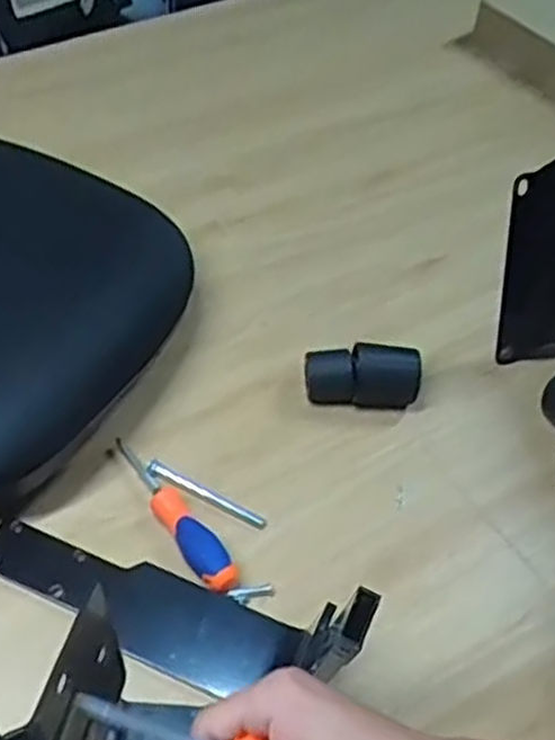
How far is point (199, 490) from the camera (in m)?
0.76
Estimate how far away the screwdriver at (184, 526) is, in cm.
74.5
